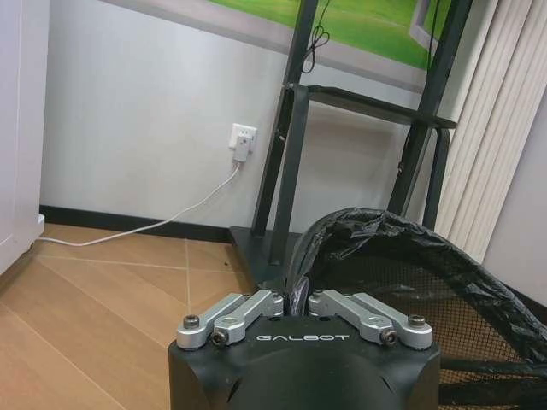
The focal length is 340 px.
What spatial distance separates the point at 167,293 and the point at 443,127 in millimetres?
961

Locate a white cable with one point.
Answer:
(147, 227)

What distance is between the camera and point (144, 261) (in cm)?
97.9

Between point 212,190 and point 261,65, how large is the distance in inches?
17.73

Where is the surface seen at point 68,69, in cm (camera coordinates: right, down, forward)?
(-60.1, -41.1, 97.1)

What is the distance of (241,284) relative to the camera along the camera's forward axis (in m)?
0.98

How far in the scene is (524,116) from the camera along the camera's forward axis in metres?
1.25

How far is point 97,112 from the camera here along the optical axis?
1023 millimetres

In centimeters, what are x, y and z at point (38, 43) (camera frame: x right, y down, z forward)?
(-49.4, -35.1, 69.7)

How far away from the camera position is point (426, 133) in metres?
1.20

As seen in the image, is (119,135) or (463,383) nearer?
(463,383)

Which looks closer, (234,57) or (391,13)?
(234,57)

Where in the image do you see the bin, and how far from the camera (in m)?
(444, 307), 0.289 m

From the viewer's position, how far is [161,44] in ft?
3.32

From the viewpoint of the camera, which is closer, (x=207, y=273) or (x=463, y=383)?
(x=463, y=383)

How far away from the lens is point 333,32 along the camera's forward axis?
1.13m

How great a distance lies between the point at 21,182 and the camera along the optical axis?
2.330ft

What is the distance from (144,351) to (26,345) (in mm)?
200

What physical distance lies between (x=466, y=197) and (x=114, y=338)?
4.181ft
